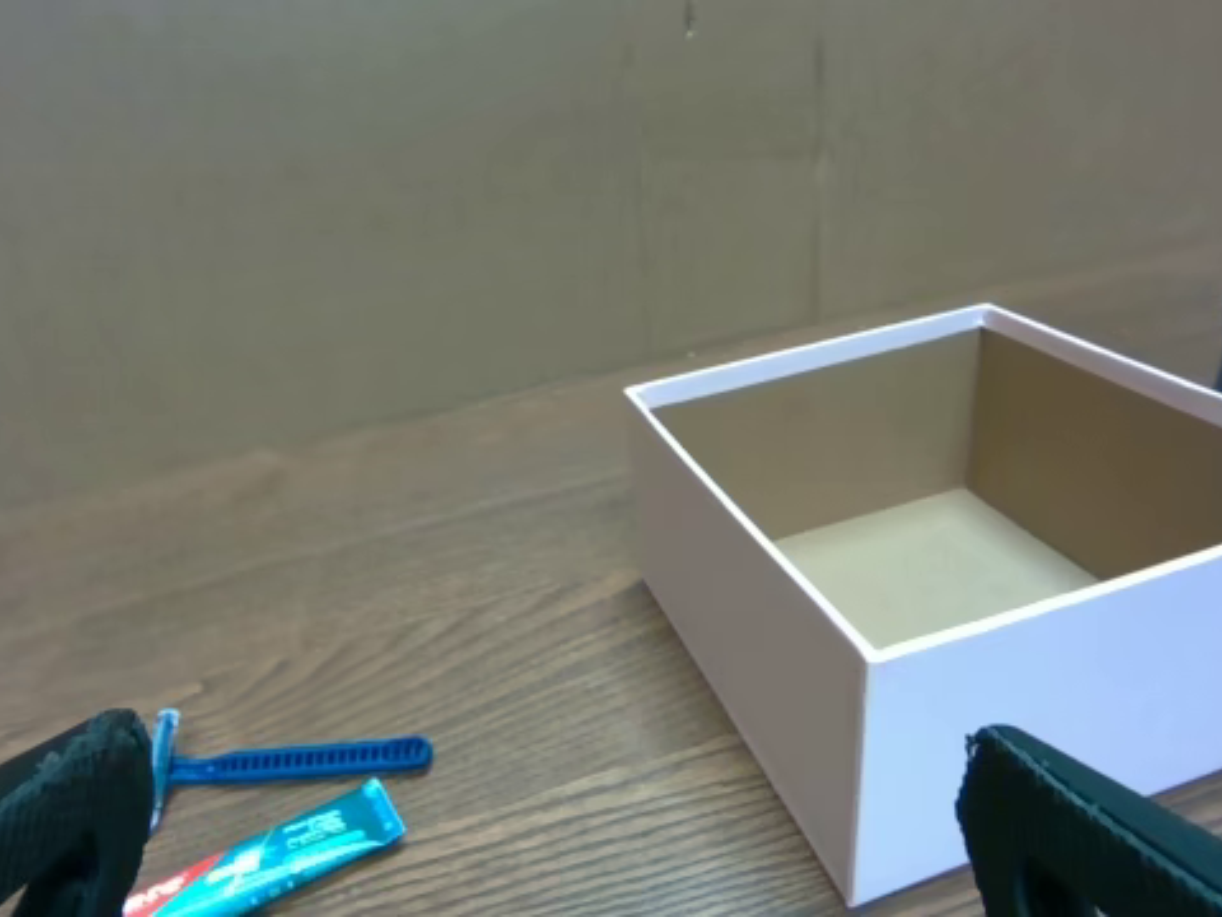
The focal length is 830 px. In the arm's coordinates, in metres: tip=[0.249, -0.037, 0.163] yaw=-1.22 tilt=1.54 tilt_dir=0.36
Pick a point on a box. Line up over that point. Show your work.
Box: pixel (981, 531)
Where the gripper would land: below the picture
Offset right in the picture ≈ 0.186 m
Offset up in the picture ≈ 0.274 m
Picture right, in the arm's axes = (cos(yaw), sin(yaw)) = (cos(-1.22), sin(-1.22)) = (0.344, -0.939)
Picture up, in the arm's axes = (-sin(yaw), cos(yaw)) = (0.939, 0.344)
Move = offset right * picture right + offset up * picture up = 0.186 * (0.344, -0.939) + 0.274 * (0.939, 0.344) = (0.321, -0.080) m
Goal = tip + move = (0.249, -0.037) + (0.321, -0.080) = (0.570, -0.117) m
Distance to move = sqrt(0.321^2 + (-0.080)^2) = 0.331 m
Lined up before moving (within 0.02 m)? 0.331 >= 0.02, so no
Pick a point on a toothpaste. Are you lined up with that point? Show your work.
Toothpaste: pixel (347, 829)
Where the gripper would land: below the picture
Offset right in the picture ≈ -0.096 m
Offset up in the picture ≈ 0.126 m
Picture right, in the arm's axes = (cos(yaw), sin(yaw)) = (cos(-1.22), sin(-1.22)) = (0.344, -0.939)
Picture up, in the arm's axes = (-sin(yaw), cos(yaw)) = (0.939, 0.344)
Move = offset right * picture right + offset up * picture up = -0.096 * (0.344, -0.939) + 0.126 * (0.939, 0.344) = (0.085, 0.133) m
Goal = tip + move = (0.249, -0.037) + (0.085, 0.133) = (0.334, 0.096) m
Distance to move = sqrt(0.085^2 + 0.133^2) = 0.158 m
Lined up (within 0.02 m)? 0.158 >= 0.02, so no
